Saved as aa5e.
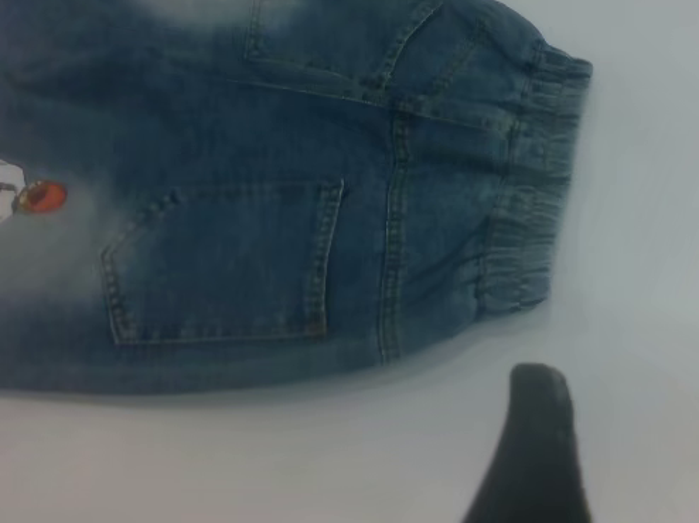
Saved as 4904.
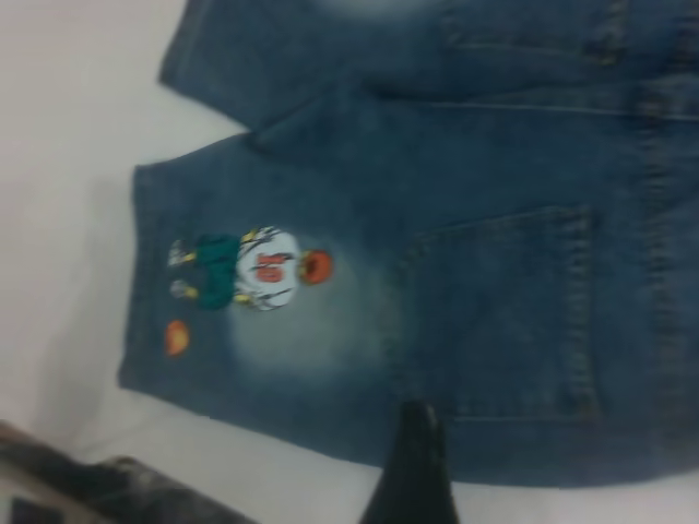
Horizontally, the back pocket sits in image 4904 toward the right.
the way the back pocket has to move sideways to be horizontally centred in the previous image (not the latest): right.
